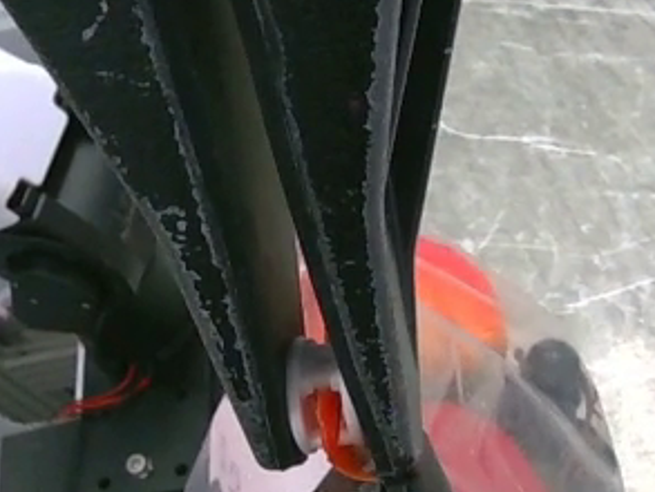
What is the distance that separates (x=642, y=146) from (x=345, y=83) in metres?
0.427

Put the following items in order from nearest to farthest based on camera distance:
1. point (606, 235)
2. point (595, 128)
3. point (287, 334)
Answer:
point (287, 334)
point (606, 235)
point (595, 128)

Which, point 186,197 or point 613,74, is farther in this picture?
point 613,74

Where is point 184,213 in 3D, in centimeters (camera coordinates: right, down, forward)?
(-1.5, -0.3, 9.5)

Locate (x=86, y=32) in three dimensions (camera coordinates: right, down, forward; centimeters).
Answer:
(-2.2, -1.9, 8.5)

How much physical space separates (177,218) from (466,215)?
395mm

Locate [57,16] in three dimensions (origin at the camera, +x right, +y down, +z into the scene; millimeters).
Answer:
(-24, -20, 84)

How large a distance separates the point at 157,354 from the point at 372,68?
0.389 meters

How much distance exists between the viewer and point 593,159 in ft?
1.570

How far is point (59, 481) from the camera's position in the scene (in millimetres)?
449

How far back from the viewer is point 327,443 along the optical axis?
0.370ft

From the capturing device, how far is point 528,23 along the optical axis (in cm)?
54.2

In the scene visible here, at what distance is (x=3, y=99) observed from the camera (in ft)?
1.133

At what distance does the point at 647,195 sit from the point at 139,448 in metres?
0.293

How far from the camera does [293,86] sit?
86 millimetres

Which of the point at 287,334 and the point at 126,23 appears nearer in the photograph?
the point at 126,23

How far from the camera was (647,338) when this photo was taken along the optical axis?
1.363ft

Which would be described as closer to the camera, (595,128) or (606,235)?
(606,235)

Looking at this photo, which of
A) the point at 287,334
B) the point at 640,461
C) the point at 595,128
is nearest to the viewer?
the point at 287,334

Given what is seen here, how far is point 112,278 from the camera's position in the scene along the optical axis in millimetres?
376

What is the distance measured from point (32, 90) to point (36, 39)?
0.934ft

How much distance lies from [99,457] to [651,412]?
0.895 feet

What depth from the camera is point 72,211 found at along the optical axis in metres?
0.355
